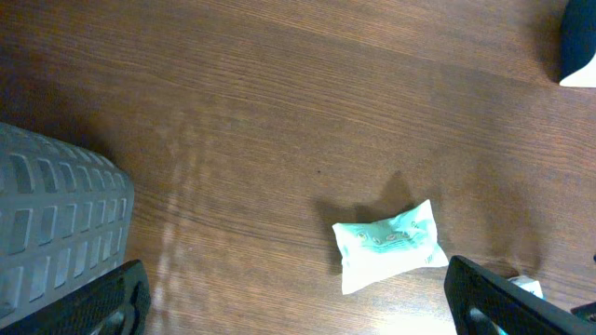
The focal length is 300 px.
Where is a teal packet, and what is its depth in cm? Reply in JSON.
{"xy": [389, 247], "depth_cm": 34.0}
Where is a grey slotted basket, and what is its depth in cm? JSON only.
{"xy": [67, 192], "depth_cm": 22.5}
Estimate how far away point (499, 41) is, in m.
0.403
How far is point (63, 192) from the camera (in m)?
0.221
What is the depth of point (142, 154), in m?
0.368
